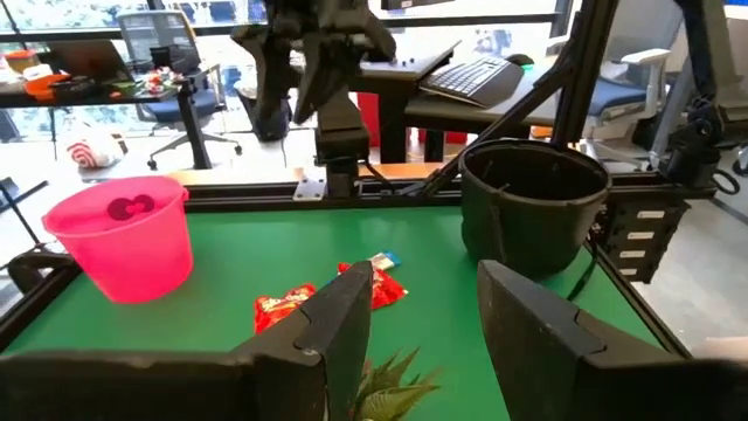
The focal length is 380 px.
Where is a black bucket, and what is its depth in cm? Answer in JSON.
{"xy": [535, 187], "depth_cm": 54.9}
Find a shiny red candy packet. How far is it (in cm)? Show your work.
Position in the image: (274, 309)
Endpoints: (255, 317), (308, 284)
Span in the image = sqrt((308 - 255)^2 + (317 - 284)^2) = 62 px
Physical span ≈ 7.7 cm
Distance from the camera = focal length * physical span / span in the image = 380 * 7.7 / 62 = 47.2 cm
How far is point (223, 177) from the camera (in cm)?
75.6
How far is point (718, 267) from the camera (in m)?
1.734
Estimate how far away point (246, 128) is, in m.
3.322
